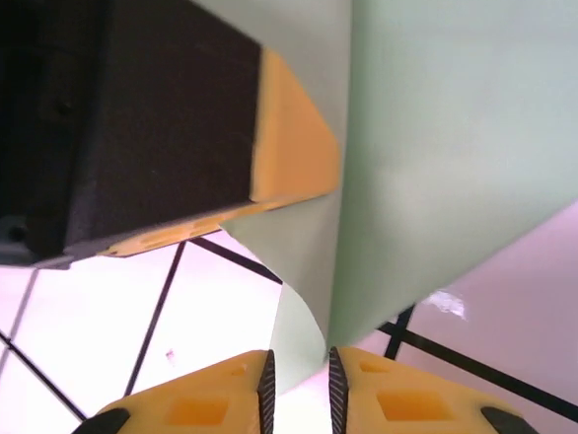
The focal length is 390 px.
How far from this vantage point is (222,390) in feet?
0.229

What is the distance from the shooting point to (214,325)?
0.156 metres

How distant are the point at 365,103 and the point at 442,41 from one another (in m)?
0.032

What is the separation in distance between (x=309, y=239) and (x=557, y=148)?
77mm

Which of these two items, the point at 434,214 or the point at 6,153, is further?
the point at 434,214

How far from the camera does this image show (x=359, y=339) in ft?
0.418

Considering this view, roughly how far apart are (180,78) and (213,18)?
0.016 m

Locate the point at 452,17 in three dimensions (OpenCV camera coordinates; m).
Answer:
(0.056, -0.069, 0.134)

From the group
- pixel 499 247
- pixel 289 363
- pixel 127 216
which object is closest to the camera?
pixel 127 216

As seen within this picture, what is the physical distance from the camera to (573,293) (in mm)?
102

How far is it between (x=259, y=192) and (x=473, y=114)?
0.272 ft

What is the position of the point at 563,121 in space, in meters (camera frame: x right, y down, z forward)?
(0.080, -0.028, 0.112)

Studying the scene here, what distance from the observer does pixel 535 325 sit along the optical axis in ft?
0.345

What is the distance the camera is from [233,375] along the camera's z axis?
7.5 cm

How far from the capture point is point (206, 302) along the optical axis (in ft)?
0.527

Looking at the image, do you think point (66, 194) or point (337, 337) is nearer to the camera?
point (66, 194)

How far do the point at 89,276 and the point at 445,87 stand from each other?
0.186 meters

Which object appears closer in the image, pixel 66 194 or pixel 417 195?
pixel 66 194

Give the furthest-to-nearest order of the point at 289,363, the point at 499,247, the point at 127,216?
the point at 289,363 > the point at 499,247 > the point at 127,216

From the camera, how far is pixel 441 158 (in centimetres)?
12.6

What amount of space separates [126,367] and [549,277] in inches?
6.69

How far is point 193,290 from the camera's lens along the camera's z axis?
6.50 inches

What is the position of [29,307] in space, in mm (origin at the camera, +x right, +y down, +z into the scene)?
(-148, 52, 221)
